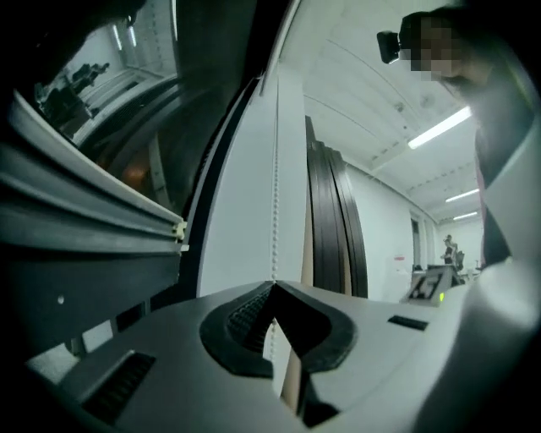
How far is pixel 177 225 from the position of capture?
193mm

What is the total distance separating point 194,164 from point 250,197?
15.3 cm

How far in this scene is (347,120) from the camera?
1.290m

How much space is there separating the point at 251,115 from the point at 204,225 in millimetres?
421

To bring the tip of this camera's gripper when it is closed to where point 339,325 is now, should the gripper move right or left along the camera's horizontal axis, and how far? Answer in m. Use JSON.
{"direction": "right", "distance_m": 0.021}

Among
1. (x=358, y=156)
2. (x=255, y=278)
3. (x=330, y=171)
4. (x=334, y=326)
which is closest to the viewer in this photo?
(x=334, y=326)

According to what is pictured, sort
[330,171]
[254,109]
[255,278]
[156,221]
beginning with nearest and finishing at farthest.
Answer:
[156,221] → [255,278] → [254,109] → [330,171]

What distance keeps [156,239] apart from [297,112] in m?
0.654

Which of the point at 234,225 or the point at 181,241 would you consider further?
the point at 234,225

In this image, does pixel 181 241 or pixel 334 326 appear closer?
pixel 334 326

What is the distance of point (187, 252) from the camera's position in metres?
0.236

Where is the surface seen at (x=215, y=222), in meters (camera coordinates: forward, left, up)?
(0.285, 0.132, -0.014)

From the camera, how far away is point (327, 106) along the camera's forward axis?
46.97 inches

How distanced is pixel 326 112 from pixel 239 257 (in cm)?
189.3

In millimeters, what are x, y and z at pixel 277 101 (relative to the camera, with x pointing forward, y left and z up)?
(456, -29, 523)

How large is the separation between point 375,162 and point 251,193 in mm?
2528

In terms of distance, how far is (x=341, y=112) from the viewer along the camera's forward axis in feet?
3.989

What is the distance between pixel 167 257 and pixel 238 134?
0.384 m

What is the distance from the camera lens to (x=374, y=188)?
2051 mm

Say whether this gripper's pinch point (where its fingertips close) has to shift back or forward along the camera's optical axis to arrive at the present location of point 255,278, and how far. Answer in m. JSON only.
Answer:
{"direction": "forward", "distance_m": 0.173}

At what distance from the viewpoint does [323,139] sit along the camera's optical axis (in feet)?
5.531

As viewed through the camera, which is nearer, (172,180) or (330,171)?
(172,180)

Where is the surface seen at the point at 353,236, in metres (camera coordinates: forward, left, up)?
(0.604, -0.438, -0.103)

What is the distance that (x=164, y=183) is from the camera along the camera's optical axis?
154 mm

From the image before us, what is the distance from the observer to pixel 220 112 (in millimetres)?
261

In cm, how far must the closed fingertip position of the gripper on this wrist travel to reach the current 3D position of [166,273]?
20.7

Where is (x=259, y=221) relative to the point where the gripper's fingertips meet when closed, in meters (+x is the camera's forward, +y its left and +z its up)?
(0.205, 0.038, 0.041)
